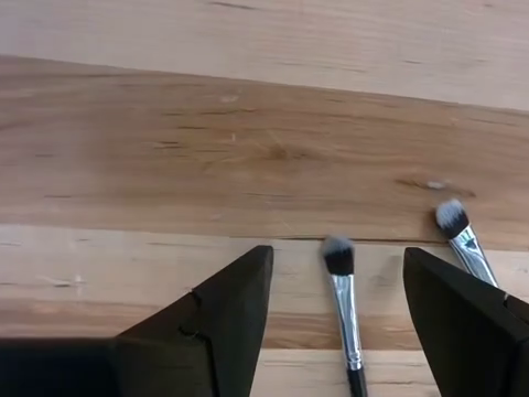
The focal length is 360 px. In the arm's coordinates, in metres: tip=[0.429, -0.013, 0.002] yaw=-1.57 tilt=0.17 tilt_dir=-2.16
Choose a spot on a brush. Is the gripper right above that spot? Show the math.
Brush: pixel (337, 247)
Where the gripper would land: (335, 265)
Offset right in the image ≈ -0.001 m
Offset up in the image ≈ 0.011 m
Image right, in the arm's axes = (cos(yaw), sin(yaw)) = (cos(-1.57), sin(-1.57)) = (0.001, -1.000)
Image up, in the arm's axes = (-sin(yaw), cos(yaw)) = (1.000, 0.001)
Move = offset right × image right + offset up × image up = -0.001 × (0.001, -1.000) + 0.011 × (1.000, 0.001) = (0.011, 0.001) m
Goal = tip + move = (0.429, -0.013) + (0.011, 0.001) = (0.440, -0.012) m
Length of the move = √(0.011² + 0.001²) = 0.011 m
Lined up (within 0.02 m)? 0.011 < 0.02, so yes
